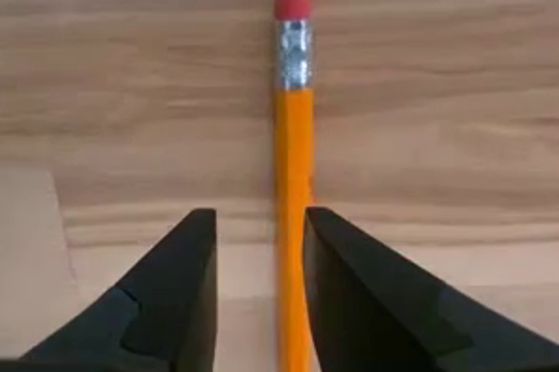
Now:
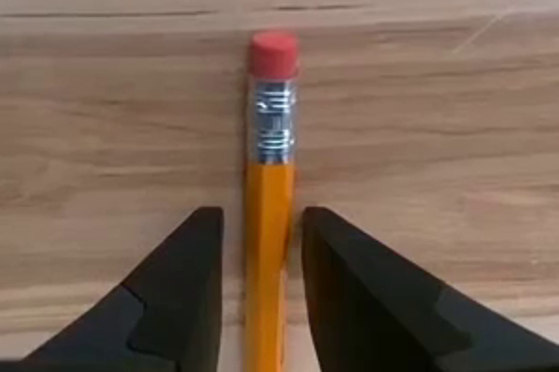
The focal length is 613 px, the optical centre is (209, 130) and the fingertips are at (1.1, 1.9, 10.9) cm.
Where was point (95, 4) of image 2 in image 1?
out of view
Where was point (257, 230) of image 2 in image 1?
[285, 153]
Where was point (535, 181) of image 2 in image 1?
[518, 114]
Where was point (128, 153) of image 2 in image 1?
[186, 88]
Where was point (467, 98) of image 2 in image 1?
[451, 42]
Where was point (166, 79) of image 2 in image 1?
[214, 28]
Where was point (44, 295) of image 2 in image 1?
[117, 212]
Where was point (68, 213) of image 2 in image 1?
[139, 139]
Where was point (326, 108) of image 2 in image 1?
[338, 50]
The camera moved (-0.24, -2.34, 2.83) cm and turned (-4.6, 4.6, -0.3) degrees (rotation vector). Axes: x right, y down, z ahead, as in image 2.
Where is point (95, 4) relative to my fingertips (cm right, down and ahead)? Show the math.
Same point in image 1: out of view, so can't triangulate
Depth by eye ~ 9.1 cm
Right of the camera = (x - centre x) * depth / focal length = (95 - 209) * 9.1 / 613 = -1.7 cm
Down from the camera = (y - centre y) * depth / focal length = (4 - 130) * 9.1 / 613 = -1.9 cm
From the fingertips = (right, down, depth) - fingertips = (-1.7, -1.9, 9.1) - (1.1, 1.9, 10.9) = (-2.8, -3.8, -1.8) cm
If I closed now, would that point be between the fingertips? no
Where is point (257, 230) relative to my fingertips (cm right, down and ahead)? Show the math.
Same point in image 1: (285, 153)
Lens distortion: small
Without the rotation = (285, 153) rotated by (4.6, -4.6, 0.3) degrees = (235, 104)
Disparity in y = 104 - 230 = -126 px
Pixels from centre = 104 - 130 = -26 px
Depth = (focal length * move down - pixels from centre * move ahead) / disparity = (613 * (-2.34) - (-26) * 2.83) / (-126) = (-1434.42 - (-73.58)) / (-126) = -1360.84 / (-126) = 10.8 cm
Right of the camera = (x - centre x) * depth / focal length = (257 - 209) * 10.8 / 613 = 0.8 cm
Down from the camera = (y - centre y) * depth / focal length = (230 - 130) * 10.8 / 613 = 1.8 cm
From the fingertips = (right, down, depth) - fingertips = (0.8, 1.8, 10.8) - (1.1, 1.9, 10.9) = (-0.3, -0.1, -0.1) cm
If I closed now, would that point be between the fingertips? yes
